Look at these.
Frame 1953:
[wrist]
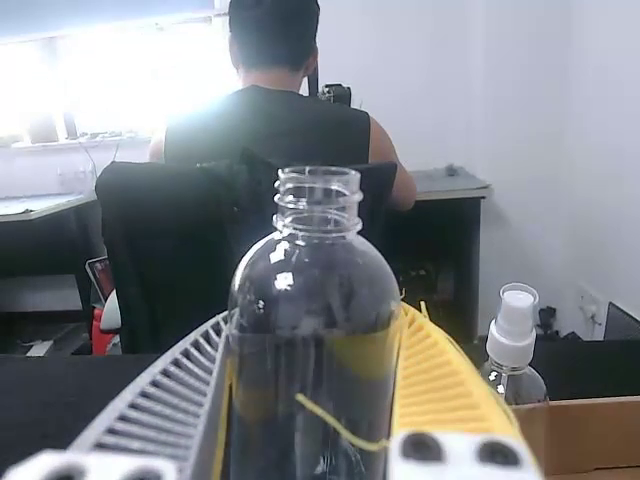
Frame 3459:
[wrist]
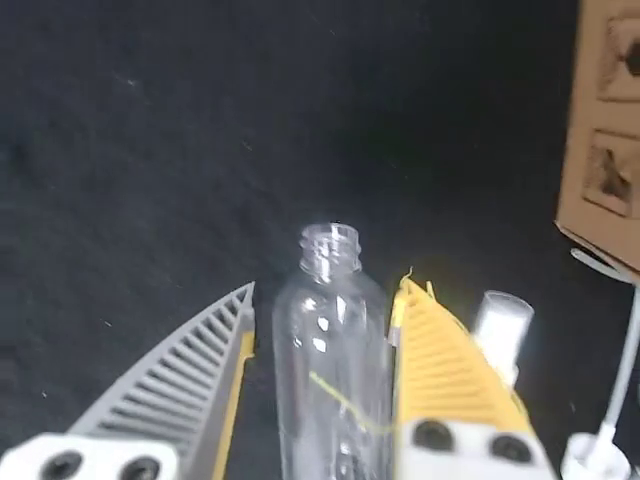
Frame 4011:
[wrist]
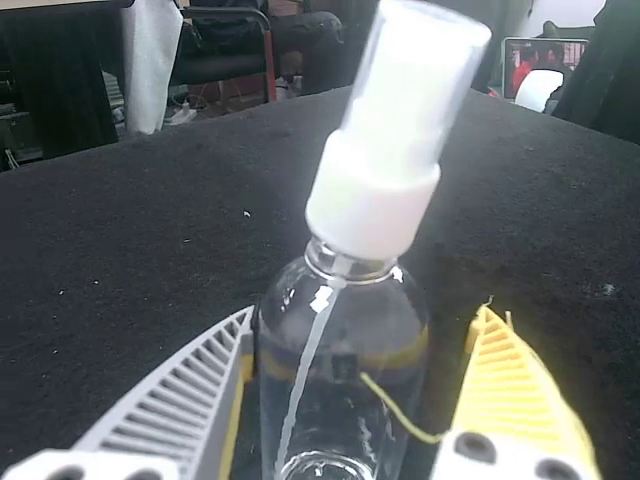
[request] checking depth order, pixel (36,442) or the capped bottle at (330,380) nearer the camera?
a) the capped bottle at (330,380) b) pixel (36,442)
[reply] a
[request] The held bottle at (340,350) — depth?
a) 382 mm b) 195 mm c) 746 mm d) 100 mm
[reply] d
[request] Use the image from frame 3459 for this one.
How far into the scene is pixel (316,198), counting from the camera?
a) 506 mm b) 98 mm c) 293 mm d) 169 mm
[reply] d
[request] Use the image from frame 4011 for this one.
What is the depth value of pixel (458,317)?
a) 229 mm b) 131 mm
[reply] a
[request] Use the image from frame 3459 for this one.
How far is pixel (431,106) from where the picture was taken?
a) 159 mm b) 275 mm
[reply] a
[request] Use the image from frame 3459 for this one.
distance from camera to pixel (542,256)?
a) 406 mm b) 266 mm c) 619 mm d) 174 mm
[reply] d
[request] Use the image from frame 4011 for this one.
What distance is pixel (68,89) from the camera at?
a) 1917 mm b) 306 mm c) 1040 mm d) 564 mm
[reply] c
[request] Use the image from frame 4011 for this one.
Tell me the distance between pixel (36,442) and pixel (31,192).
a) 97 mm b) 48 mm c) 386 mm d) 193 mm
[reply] d
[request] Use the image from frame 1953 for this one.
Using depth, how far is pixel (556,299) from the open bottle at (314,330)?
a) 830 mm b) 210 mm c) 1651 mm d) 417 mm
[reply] c
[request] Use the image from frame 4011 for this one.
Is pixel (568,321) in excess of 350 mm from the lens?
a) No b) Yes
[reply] a
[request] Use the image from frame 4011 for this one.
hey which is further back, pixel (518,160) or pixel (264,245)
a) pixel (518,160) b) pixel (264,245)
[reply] a
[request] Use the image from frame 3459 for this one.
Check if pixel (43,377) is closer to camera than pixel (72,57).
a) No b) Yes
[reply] a
